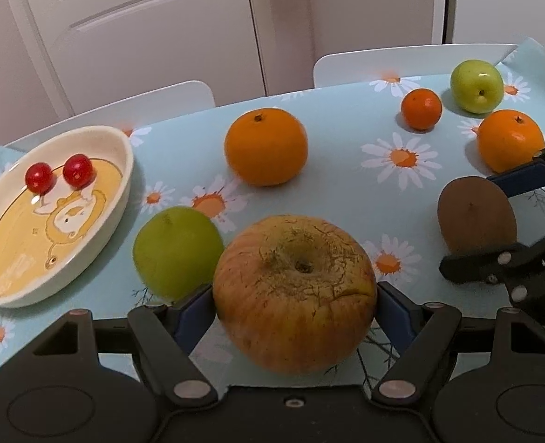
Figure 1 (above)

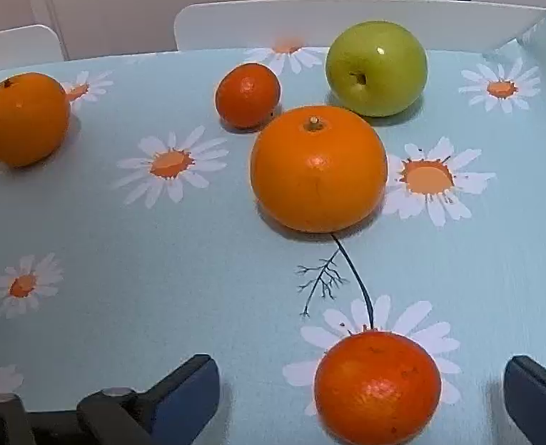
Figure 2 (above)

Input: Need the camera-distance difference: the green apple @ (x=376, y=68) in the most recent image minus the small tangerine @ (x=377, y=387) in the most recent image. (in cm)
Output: About 11.8 cm.
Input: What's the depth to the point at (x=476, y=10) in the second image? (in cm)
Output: About 31.1 cm.
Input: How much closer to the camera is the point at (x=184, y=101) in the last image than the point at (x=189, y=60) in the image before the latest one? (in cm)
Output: 78.8 cm.
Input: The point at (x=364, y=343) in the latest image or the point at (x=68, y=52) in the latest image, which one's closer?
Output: The point at (x=364, y=343) in the latest image.
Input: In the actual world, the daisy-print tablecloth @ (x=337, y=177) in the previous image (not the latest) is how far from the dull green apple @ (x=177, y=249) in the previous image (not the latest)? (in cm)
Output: About 13.4 cm.
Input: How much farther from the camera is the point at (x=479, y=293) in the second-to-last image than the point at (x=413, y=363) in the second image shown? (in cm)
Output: 2.6 cm.
